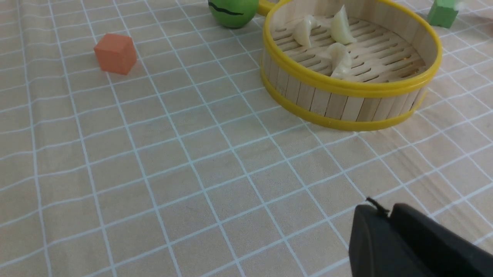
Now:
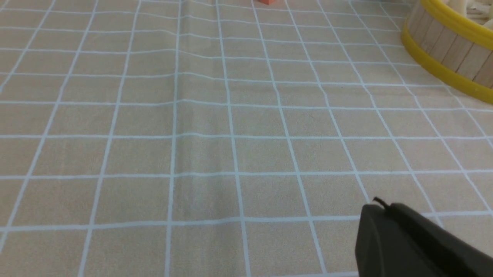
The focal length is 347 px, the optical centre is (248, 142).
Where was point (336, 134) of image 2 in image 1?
[214, 221]
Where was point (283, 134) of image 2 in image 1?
[164, 242]
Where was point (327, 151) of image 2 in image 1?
[208, 245]
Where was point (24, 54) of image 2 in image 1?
out of view
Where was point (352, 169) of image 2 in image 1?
[232, 258]
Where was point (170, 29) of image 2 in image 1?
[24, 147]
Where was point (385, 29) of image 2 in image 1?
[245, 70]
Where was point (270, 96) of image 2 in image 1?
[145, 198]
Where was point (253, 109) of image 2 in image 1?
[129, 222]
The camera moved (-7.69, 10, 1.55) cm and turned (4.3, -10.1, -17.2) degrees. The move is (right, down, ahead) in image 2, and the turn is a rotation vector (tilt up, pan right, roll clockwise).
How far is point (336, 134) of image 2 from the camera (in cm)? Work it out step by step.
Same point in image 1: (214, 221)
Lens distortion: small
With the camera's turn undone = (214, 221) rotated by (-4.3, 10.1, 17.2) degrees = (248, 243)
Disparity in y = 243 - 134 = 109 px
Pixels from centre = 243 - 142 = 101 px
Depth = (focal length * move down - pixels from centre * move ahead) / disparity = (347 * 10 - 101 * 1.55) / 109 = (3470 - 156.55) / 109 = 3313.45 / 109 = 30.4 cm
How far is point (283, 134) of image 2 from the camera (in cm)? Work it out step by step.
Same point in image 1: (164, 242)
Lens distortion: small
With the camera's turn undone = (164, 242) rotated by (-4.3, 10.1, 17.2) degrees = (196, 246)
Disparity in y = 246 - 134 = 112 px
Pixels from centre = 246 - 142 = 104 px
Depth = (focal length * move down - pixels from centre * move ahead) / disparity = (347 * 10 - 104 * 1.55) / 112 = (3470 - 161.2) / 112 = 3308.8 / 112 = 29.5 cm
